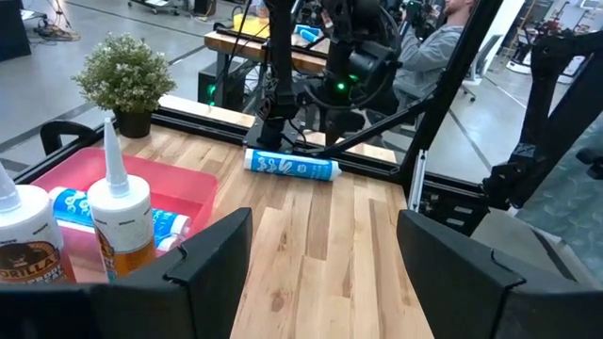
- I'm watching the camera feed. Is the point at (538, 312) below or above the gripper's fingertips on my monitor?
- Below.
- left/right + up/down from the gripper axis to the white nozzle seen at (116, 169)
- Left 166 mm and down 28 mm.
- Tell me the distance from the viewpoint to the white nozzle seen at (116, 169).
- Roughly 252 mm.
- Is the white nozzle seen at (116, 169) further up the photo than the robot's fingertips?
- Yes.
